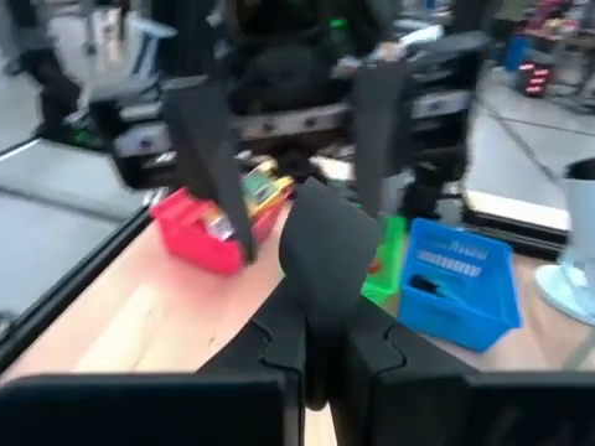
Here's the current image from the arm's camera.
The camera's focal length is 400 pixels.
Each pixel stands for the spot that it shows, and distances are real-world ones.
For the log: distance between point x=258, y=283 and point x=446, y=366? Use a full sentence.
The segment joining point x=258, y=283 and point x=446, y=366 has a length of 39.9 cm.

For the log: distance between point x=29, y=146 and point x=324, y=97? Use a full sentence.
The segment joining point x=29, y=146 and point x=324, y=97 has a length of 271.4 cm.

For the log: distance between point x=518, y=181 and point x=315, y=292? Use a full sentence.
The segment joining point x=518, y=181 and point x=315, y=292 has a length of 314.5 cm.

